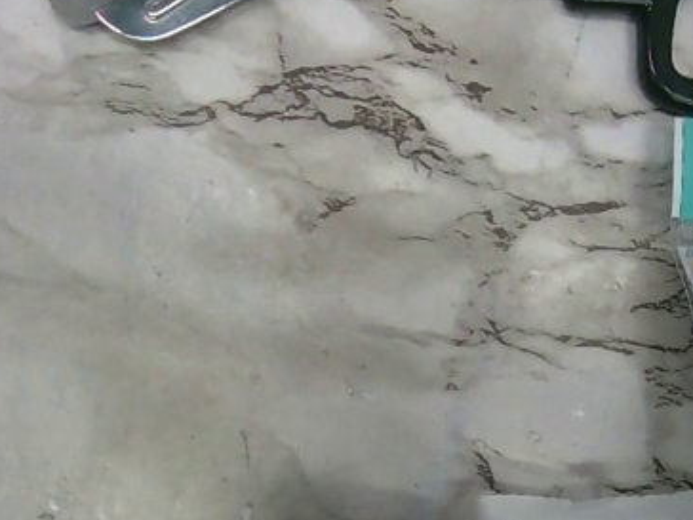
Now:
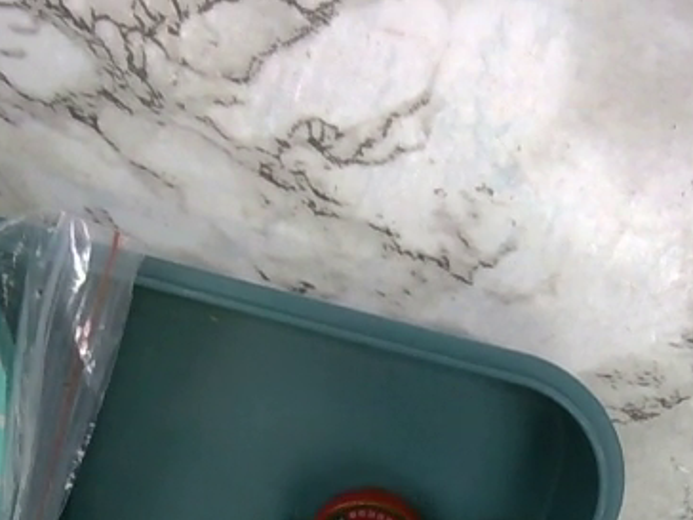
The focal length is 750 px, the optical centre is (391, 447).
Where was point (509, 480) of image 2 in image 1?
out of view
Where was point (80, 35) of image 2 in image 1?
out of view
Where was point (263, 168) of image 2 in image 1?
out of view
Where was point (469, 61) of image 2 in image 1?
[0, 416]
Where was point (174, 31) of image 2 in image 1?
out of view
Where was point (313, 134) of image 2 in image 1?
out of view
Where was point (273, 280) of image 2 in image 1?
out of view
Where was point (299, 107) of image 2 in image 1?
out of view
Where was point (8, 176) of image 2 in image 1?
out of view
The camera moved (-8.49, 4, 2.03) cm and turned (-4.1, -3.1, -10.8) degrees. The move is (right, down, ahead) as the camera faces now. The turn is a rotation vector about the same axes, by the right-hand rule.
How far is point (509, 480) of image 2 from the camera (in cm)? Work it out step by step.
Same point in image 1: out of view, so can't triangulate
Depth ≈ 15.8 cm
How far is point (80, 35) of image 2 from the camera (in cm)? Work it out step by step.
Same point in image 1: out of view, so can't triangulate
Depth ≈ 14.2 cm
